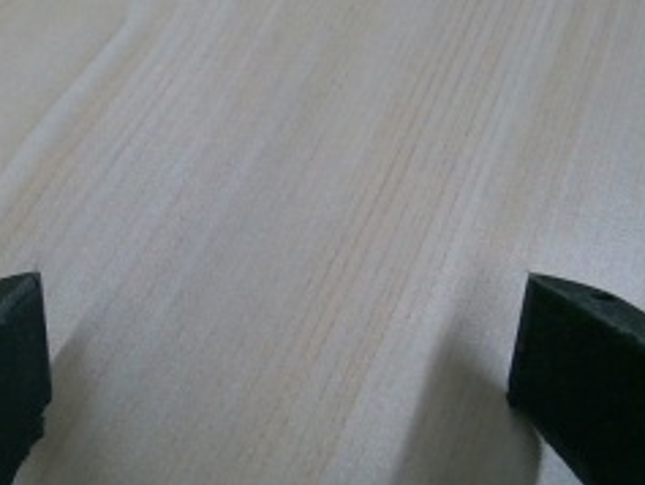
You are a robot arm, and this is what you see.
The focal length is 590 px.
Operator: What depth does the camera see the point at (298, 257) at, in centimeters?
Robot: 11.5 centimeters.
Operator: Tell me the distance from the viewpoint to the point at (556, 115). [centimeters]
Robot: 14.1 centimeters.
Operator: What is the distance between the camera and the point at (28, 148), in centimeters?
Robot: 11.8 centimeters.
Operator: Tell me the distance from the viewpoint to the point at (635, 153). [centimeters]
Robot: 13.9 centimeters.
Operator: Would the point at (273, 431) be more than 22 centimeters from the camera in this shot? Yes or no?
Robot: No.
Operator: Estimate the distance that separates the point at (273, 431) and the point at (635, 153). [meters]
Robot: 0.098 meters.
